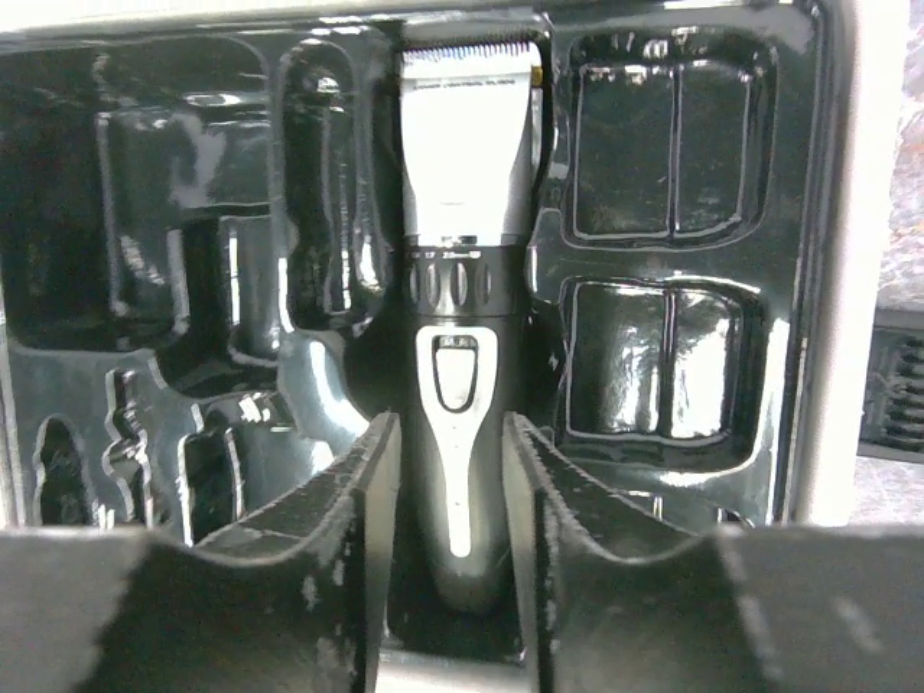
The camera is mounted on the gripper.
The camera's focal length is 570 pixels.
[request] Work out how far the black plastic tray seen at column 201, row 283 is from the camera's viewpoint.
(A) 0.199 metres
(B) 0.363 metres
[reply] A
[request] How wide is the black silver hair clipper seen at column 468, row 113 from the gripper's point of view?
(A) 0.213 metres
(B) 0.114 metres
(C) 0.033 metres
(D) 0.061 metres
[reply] C
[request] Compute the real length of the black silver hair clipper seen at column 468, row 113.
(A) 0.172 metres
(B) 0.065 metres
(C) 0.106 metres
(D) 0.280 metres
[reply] A
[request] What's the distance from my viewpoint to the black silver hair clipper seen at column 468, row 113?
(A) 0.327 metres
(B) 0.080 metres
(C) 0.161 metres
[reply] C
